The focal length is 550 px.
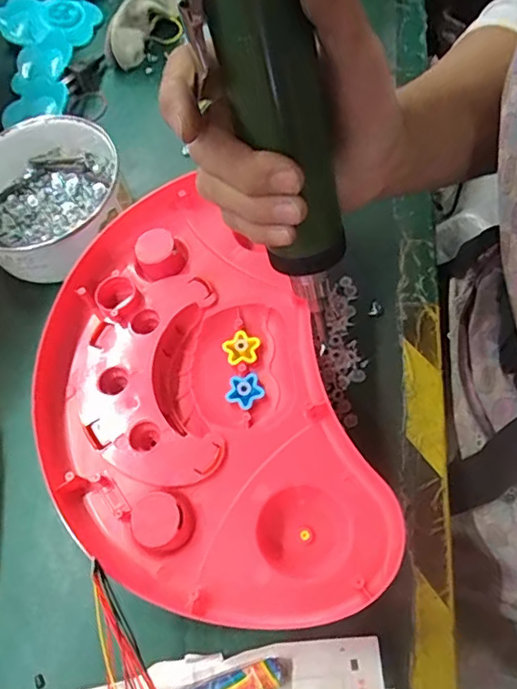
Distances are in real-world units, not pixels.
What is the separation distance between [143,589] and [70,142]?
1.302 feet

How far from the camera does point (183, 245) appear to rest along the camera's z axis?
440 mm

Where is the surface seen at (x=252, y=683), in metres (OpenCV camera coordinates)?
(-0.003, 0.196, 0.304)

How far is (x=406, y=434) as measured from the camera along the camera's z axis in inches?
14.79

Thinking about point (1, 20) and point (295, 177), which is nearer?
point (295, 177)

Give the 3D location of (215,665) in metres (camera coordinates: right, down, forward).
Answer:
(-0.026, 0.195, 0.319)

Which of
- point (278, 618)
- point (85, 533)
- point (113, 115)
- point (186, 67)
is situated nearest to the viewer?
point (186, 67)

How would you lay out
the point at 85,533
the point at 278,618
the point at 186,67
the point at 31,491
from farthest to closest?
the point at 31,491, the point at 85,533, the point at 278,618, the point at 186,67

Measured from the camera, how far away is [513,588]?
354 millimetres

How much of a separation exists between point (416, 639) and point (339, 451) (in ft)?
0.390

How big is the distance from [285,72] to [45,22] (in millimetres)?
491

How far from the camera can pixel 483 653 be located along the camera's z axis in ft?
1.187

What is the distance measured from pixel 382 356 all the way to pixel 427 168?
13.6 centimetres

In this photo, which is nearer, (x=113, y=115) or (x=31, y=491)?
(x=31, y=491)

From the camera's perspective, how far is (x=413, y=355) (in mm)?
399

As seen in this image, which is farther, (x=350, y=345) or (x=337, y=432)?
(x=350, y=345)

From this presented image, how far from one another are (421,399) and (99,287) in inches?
9.97

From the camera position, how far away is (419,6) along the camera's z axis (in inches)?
22.10

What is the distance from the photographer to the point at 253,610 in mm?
299

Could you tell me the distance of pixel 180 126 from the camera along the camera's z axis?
0.229 metres

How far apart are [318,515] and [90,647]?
174 mm

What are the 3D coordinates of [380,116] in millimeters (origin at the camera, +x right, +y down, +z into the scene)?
(56, -104, 258)

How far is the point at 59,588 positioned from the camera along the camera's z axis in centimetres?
36.7
